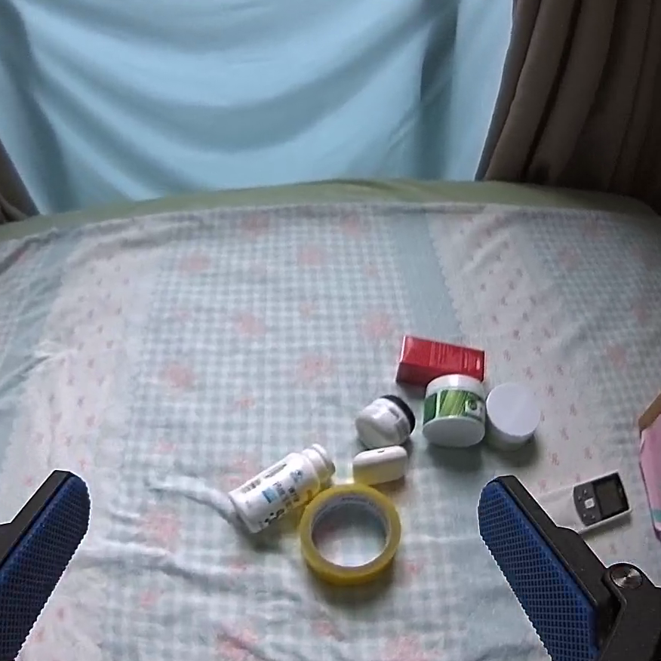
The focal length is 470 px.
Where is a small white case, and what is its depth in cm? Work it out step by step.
Location: (381, 465)
Edges: (352, 471), (408, 463)
Apparent size = √((408 − 352)² + (471 − 463)²) = 57 px
Physical size ≈ 5.9 cm
Distance from the camera = focal length × physical size ÷ apparent size = 470 × 5.9 ÷ 57 = 48.6 cm
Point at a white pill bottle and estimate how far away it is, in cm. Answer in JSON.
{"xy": [281, 487], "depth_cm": 44.0}
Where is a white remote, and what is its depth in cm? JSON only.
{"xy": [597, 502], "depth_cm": 41.5}
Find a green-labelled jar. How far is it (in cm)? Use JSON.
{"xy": [454, 410], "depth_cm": 45.8}
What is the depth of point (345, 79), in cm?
87.1
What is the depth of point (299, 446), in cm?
51.2
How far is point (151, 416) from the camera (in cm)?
54.7
